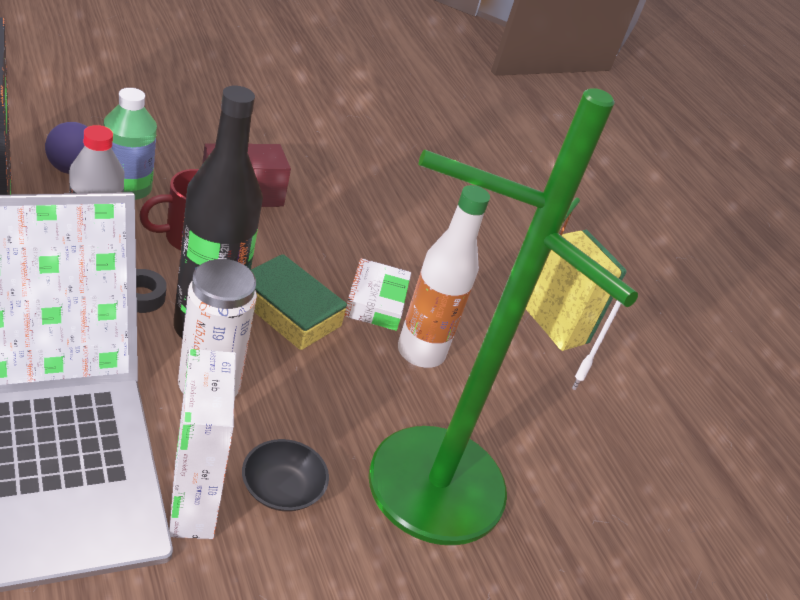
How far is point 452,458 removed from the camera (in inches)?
36.56

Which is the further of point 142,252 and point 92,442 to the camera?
point 142,252

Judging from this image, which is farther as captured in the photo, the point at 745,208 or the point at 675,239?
the point at 745,208

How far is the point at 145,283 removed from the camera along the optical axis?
109.1 centimetres

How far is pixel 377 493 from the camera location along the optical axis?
0.937 meters

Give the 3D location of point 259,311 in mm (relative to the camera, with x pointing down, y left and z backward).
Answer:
(13, 164, -1097)

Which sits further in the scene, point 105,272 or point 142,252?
point 142,252

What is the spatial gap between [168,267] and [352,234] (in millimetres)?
257

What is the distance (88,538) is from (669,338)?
30.70 inches

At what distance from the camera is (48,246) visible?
0.894 m

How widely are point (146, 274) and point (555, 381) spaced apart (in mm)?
500

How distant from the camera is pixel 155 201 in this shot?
1113 millimetres

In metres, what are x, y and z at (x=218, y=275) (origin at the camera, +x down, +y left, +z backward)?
(-0.024, 0.175, -0.909)

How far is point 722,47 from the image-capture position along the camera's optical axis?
208.0 centimetres

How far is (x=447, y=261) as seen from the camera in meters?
1.011

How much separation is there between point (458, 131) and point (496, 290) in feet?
1.284

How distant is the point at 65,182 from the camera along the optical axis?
1.205 metres
